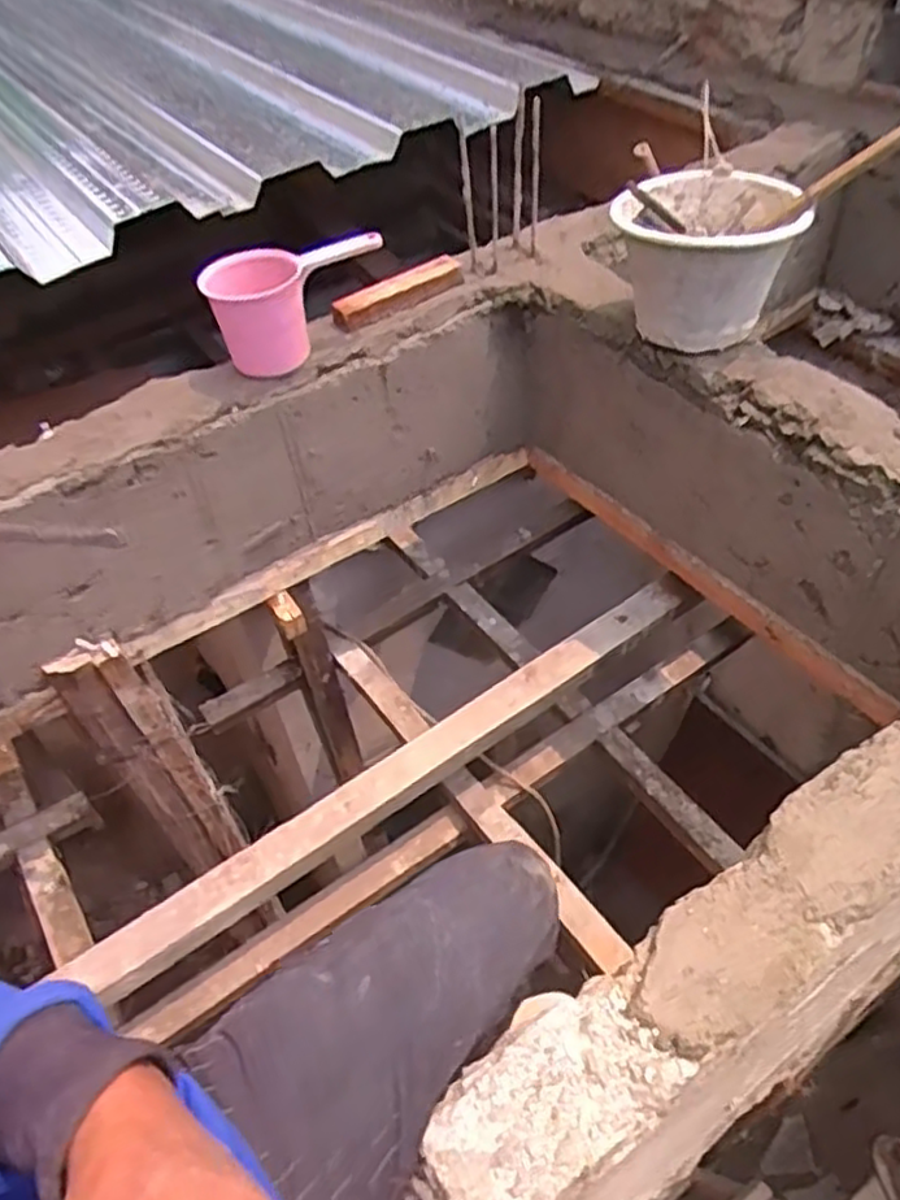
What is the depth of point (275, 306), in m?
1.181
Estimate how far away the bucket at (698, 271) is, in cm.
113.7
